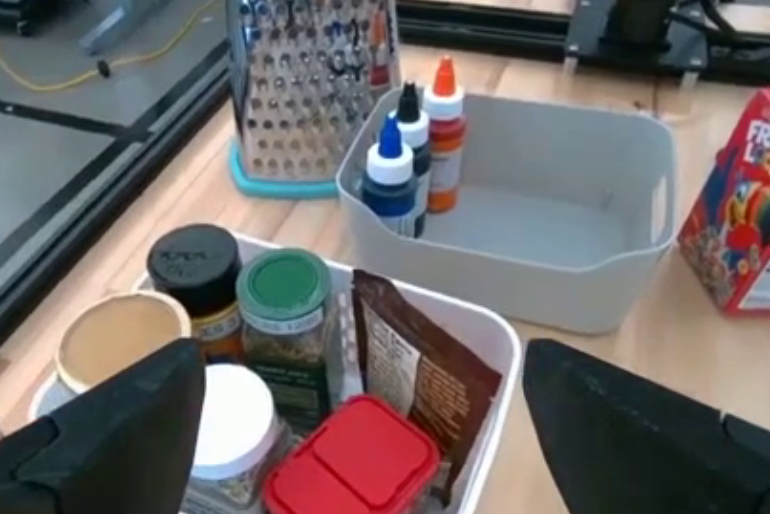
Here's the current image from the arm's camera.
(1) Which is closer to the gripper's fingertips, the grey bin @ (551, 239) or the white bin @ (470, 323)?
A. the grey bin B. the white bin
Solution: B. the white bin
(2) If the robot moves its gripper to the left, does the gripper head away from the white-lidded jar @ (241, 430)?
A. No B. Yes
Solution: A. No
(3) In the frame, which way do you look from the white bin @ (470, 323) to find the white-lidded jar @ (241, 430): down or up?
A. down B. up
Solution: A. down
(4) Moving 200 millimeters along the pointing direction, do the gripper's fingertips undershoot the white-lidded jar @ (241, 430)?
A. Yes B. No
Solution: B. No
